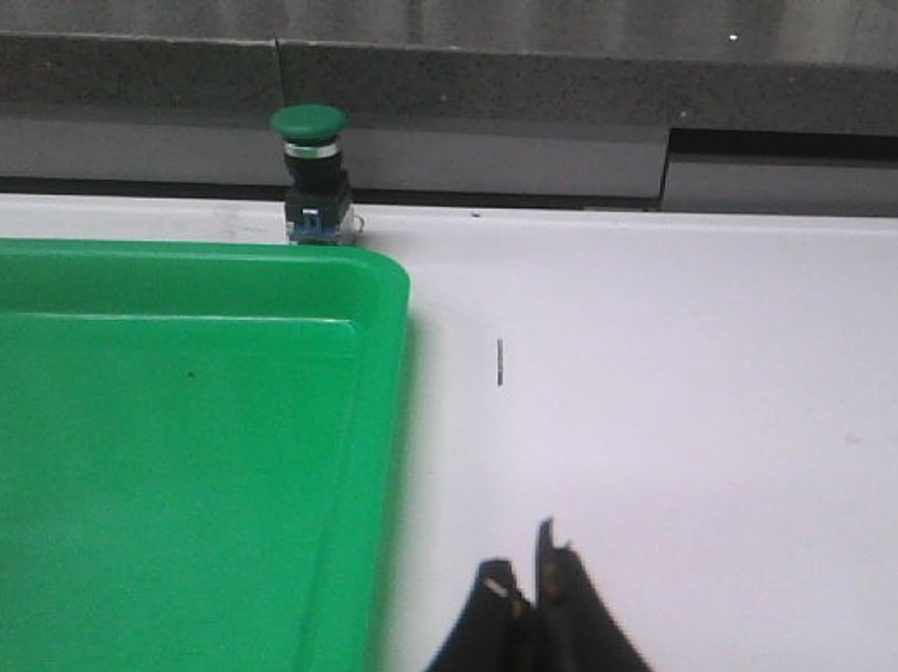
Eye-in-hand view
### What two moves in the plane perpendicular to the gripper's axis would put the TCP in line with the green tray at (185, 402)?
Left 5.7 in, down 2.3 in

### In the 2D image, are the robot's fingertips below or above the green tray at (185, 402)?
Below

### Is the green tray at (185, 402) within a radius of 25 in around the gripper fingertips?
Yes

